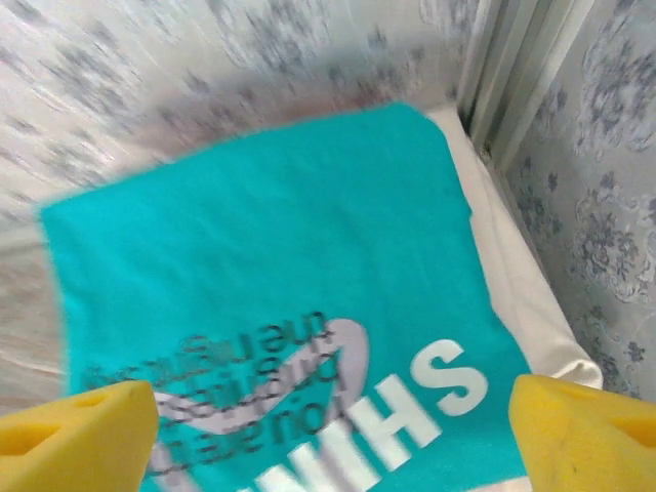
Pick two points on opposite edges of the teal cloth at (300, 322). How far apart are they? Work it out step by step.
True span ≈ 22.0 cm
Edge pixels: (69, 370), (484, 285)
Span in pixels = √((484 − 69)² + (370 − 285)²) = 424 px
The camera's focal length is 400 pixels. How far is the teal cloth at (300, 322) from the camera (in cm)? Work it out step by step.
Distance from the camera = focal length × true span / span in pixels = 400 × 22.0 / 424 = 20.8 cm
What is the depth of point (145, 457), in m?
0.089
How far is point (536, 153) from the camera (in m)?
0.285
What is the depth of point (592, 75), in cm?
21.1
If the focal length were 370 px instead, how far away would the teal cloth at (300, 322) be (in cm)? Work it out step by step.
Distance from the camera = focal length × true span / span in pixels = 370 × 22.0 / 424 = 19.2 cm
